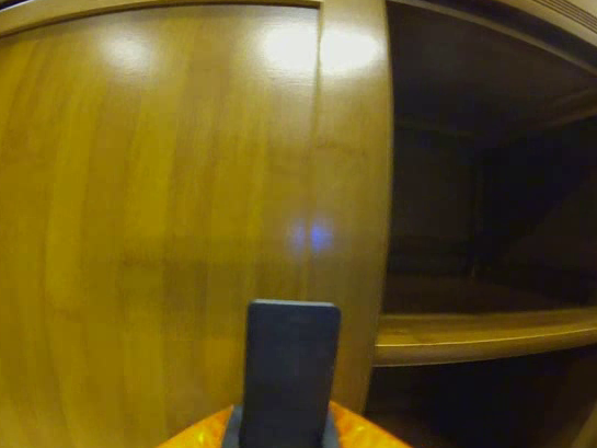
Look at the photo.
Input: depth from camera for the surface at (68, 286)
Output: 5.3 inches
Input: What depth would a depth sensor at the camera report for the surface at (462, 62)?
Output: 9.5 inches
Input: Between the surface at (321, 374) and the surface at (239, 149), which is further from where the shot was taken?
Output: the surface at (239, 149)
